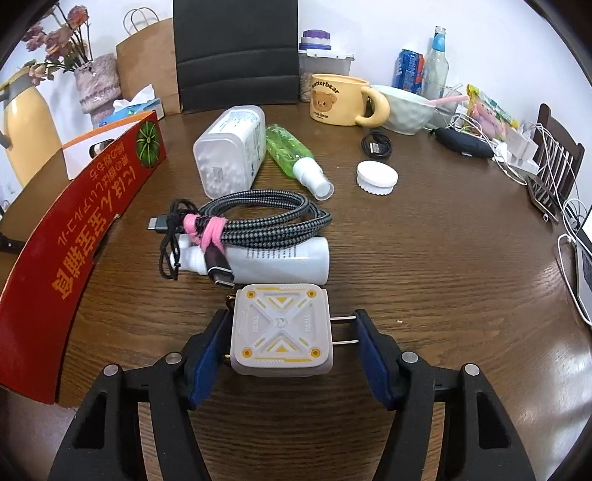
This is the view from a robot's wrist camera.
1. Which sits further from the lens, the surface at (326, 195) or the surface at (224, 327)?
surface at (326, 195)
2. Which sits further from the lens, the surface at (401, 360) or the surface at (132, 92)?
surface at (132, 92)
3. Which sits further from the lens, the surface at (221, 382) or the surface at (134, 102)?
surface at (134, 102)
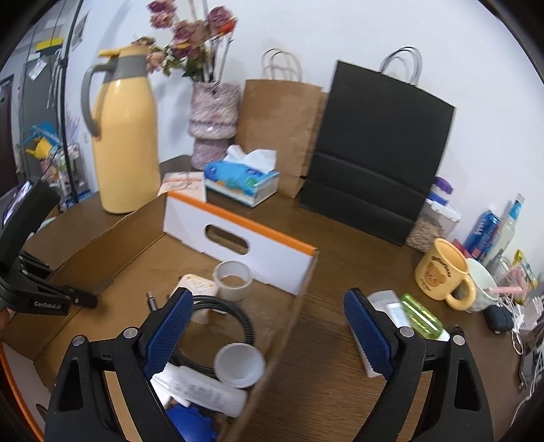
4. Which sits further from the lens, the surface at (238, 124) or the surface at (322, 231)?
surface at (238, 124)
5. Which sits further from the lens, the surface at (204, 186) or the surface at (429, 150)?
surface at (204, 186)
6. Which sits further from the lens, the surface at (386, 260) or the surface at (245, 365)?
surface at (386, 260)
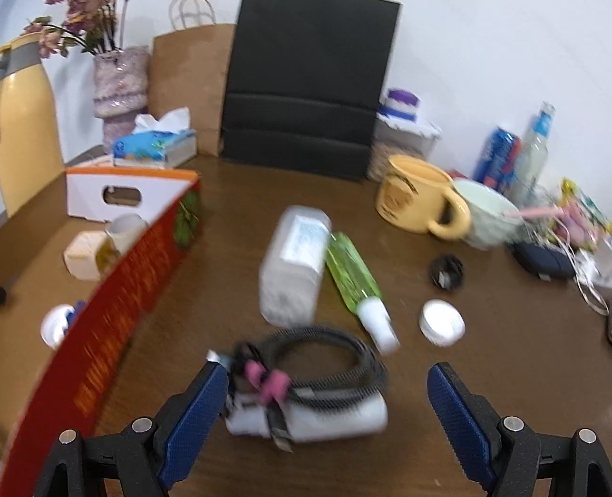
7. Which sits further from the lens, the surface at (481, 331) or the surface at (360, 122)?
surface at (360, 122)
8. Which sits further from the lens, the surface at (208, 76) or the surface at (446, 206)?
surface at (208, 76)
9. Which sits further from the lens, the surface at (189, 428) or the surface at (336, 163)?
surface at (336, 163)
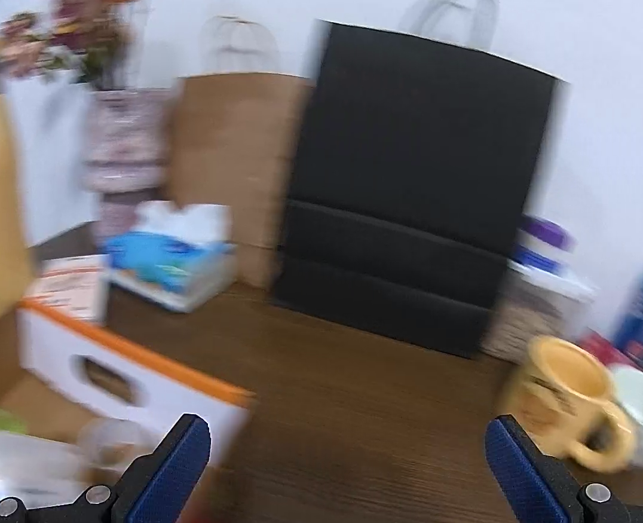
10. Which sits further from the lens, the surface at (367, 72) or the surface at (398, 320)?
surface at (398, 320)
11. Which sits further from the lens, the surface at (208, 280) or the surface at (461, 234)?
surface at (208, 280)
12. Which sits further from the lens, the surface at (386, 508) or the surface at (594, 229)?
surface at (594, 229)
